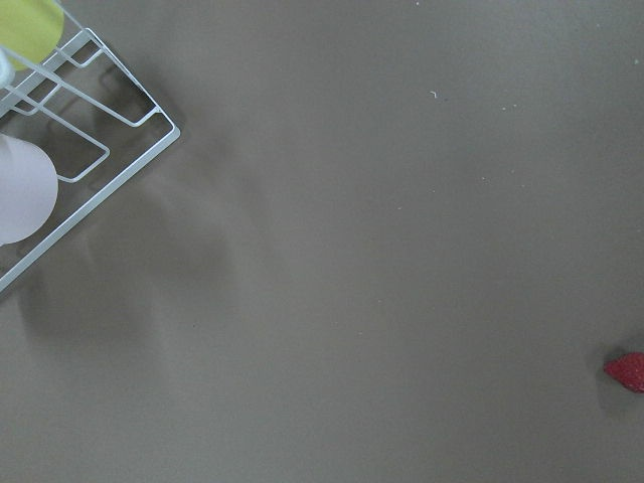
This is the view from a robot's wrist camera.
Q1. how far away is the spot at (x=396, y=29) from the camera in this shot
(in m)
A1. about 0.42 meters

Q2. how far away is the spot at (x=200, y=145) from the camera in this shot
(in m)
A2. about 0.42 meters

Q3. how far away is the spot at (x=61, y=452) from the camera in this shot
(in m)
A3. about 0.39 meters

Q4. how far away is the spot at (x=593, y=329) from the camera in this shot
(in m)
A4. about 0.37 meters

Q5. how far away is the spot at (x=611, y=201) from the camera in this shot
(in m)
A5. about 0.39 meters

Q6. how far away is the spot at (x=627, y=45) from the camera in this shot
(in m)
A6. about 0.40 meters

